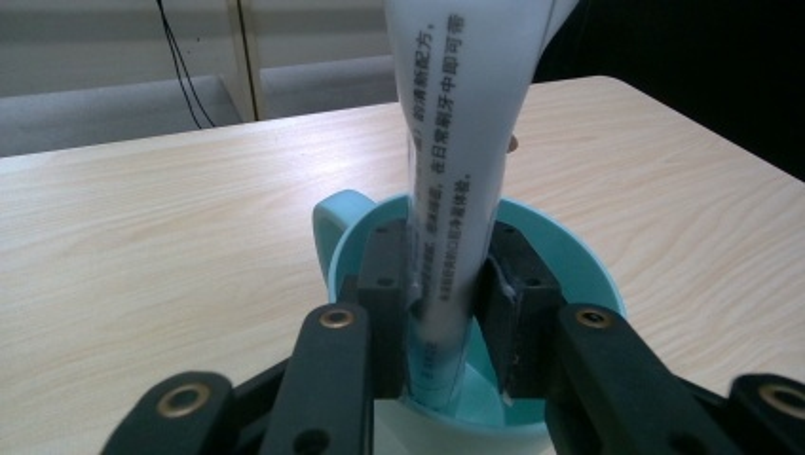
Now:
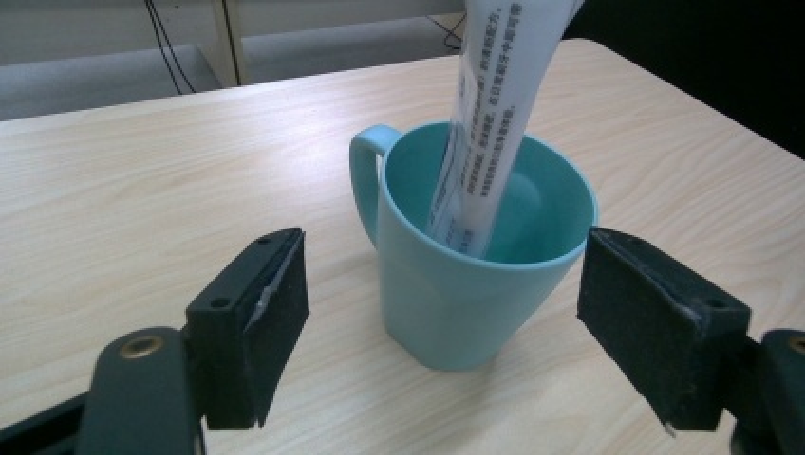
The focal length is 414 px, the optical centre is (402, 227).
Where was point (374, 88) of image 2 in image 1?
[373, 129]
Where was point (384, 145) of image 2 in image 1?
[349, 218]
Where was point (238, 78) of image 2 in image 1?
[255, 109]
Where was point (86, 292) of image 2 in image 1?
out of view
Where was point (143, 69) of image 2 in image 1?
[165, 98]
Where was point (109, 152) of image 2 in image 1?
[68, 199]
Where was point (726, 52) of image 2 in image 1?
[760, 89]
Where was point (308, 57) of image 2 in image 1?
[326, 88]
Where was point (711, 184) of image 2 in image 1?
[759, 247]
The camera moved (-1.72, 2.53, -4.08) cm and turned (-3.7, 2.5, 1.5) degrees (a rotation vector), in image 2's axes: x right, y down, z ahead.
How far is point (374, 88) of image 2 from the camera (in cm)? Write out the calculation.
In image 1: (373, 129)
Lens distortion: small
With the camera's turn undone = (373, 129) rotated by (3.7, -2.5, -1.5) degrees = (351, 101)
Disparity in x = 351 − 374 = -23 px
Pixels from centre = 351 − 402 = -51 px
Depth = (focal length × move right − pixels from centre × move ahead) ÷ disparity = (414 × (-1.72) − (-51) × (-4.08)) ÷ (-23) = (-712.08 − 208.08) ÷ (-23) = -920.16 ÷ (-23) = 40.0 cm
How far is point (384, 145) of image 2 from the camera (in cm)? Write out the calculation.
In image 1: (349, 218)
Lens distortion: small
With the camera's turn undone = (349, 218) rotated by (3.7, -2.5, -1.5) degrees = (330, 193)
Disparity in x = 330 − 384 = -54 px
Pixels from centre = 330 − 402 = -72 px
Depth = (focal length × move right − pixels from centre × move ahead) ÷ disparity = (414 × (-1.72) − (-72) × (-4.08)) ÷ (-54) = (-712.08 − 293.76) ÷ (-54) = -1005.84 ÷ (-54) = 18.6 cm
